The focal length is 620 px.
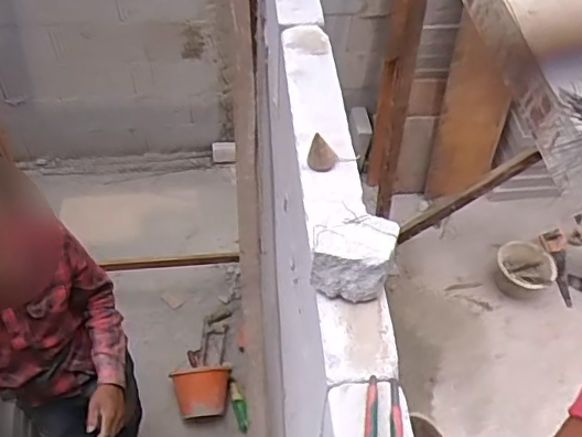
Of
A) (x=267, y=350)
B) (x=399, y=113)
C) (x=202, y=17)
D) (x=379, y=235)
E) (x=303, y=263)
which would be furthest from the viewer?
(x=202, y=17)

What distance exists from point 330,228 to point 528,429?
83.59 inches

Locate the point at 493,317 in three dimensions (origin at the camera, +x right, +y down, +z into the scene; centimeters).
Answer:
(88.5, 43.2, 271.9)

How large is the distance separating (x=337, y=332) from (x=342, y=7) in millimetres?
2329

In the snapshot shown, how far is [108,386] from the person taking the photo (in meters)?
1.461

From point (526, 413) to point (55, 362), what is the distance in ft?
5.903

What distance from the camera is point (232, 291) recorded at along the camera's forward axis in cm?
280.0

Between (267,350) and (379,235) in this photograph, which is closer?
(379,235)

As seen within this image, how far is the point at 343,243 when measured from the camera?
635 millimetres

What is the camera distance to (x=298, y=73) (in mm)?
899

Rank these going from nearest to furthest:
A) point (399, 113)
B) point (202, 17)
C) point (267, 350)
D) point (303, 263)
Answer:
point (303, 263), point (267, 350), point (399, 113), point (202, 17)

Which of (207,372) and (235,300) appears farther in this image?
(235,300)

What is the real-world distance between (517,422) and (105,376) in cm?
167.6

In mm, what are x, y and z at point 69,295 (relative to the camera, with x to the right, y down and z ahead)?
(-529, 183, 1489)

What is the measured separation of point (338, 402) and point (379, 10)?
248.9 cm

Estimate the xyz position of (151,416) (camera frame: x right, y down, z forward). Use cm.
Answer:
(-53.9, 76.4, 240.2)

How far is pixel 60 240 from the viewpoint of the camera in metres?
1.419

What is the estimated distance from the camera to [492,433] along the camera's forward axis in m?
2.386

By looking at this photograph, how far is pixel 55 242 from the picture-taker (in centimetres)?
141.1

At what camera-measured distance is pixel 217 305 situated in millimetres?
2753

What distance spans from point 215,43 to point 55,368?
1746mm

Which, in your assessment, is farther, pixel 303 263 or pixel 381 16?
pixel 381 16

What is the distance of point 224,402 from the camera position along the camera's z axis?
7.822 feet
